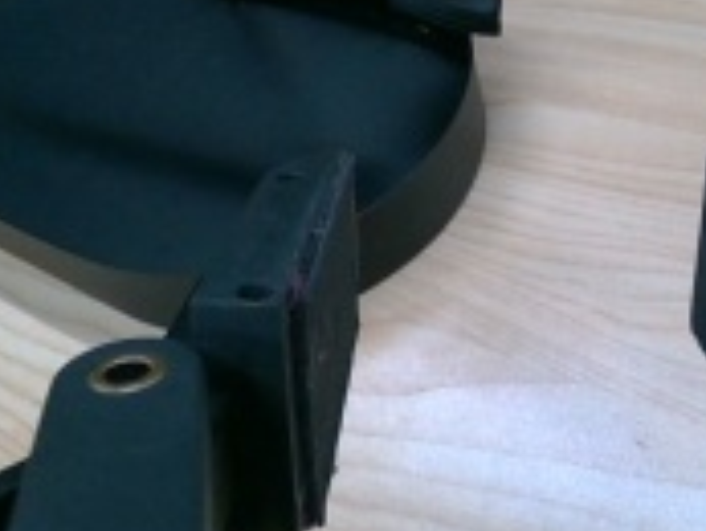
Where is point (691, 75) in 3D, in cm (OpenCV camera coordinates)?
(11.5, -6.4, 28.7)

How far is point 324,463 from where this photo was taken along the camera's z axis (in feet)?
0.278

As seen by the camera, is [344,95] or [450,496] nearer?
[450,496]

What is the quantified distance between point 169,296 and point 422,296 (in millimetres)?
71

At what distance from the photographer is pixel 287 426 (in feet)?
0.253

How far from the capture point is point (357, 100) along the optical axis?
31.8 centimetres

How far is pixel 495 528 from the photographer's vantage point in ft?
0.700

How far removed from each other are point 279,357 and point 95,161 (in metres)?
0.275

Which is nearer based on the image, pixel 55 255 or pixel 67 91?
pixel 55 255

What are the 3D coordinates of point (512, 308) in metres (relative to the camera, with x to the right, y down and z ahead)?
(0.045, 0.012, 0.249)

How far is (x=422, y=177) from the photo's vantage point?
0.250m

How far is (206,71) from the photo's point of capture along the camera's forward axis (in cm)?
35.1

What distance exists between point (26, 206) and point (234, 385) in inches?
10.76

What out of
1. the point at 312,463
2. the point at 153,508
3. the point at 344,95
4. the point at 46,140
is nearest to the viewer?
the point at 153,508

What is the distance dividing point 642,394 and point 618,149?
0.088 m

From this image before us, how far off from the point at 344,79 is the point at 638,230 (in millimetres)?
127

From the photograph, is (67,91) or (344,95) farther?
(67,91)

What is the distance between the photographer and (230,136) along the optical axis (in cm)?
32.2

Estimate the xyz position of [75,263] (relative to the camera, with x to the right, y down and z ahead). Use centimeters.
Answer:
(-8.0, -0.1, 27.0)

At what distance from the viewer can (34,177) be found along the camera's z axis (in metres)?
0.336

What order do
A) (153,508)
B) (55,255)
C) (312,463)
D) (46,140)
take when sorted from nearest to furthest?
(153,508) → (312,463) → (55,255) → (46,140)

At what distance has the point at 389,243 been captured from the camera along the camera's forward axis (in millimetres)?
256

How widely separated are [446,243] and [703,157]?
0.084 meters
